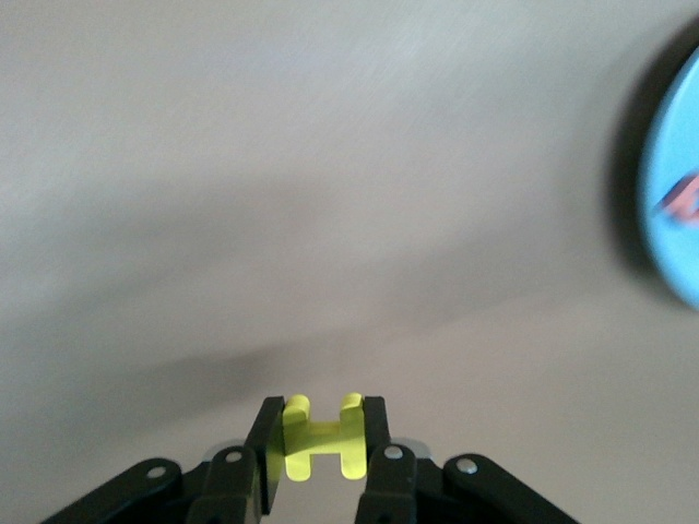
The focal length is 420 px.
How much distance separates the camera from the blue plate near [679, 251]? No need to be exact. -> 27 cm
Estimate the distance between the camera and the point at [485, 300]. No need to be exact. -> 26 cm
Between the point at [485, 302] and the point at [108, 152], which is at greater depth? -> the point at [485, 302]
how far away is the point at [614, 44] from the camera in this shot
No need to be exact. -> 23 cm
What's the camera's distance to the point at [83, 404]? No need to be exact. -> 24 cm
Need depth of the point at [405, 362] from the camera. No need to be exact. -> 26 cm
